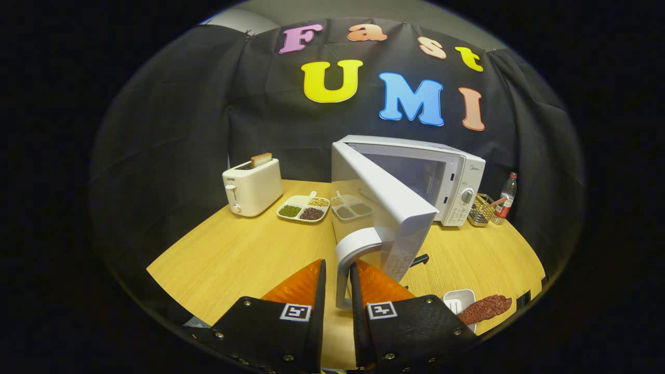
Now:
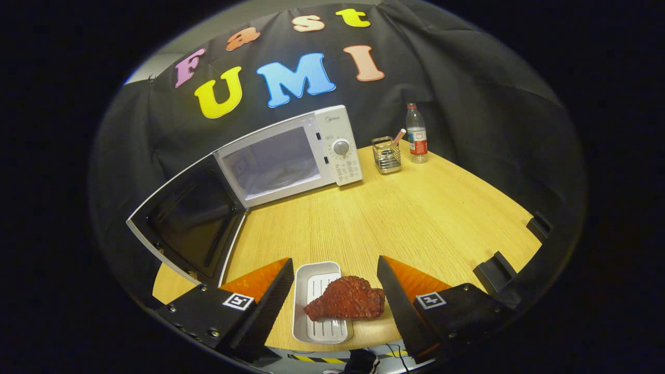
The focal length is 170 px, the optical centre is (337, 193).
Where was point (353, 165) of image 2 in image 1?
[464, 213]
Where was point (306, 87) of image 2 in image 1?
[419, 113]
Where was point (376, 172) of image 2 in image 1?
[467, 221]
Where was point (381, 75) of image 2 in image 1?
[482, 127]
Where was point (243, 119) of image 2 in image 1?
[346, 116]
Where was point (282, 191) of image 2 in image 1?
hidden
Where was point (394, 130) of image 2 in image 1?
hidden
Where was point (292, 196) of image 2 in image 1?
hidden
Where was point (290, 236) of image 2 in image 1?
hidden
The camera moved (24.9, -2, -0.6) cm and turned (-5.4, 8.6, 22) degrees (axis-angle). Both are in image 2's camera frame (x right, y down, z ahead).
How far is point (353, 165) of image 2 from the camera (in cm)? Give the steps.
In image 1: (464, 213)
Lens distortion: too large to triangulate
Depth by eye ≈ 44.1 cm
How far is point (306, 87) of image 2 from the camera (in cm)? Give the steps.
In image 1: (419, 113)
Lens distortion: too large to triangulate
Depth by eye ≈ 67.1 cm
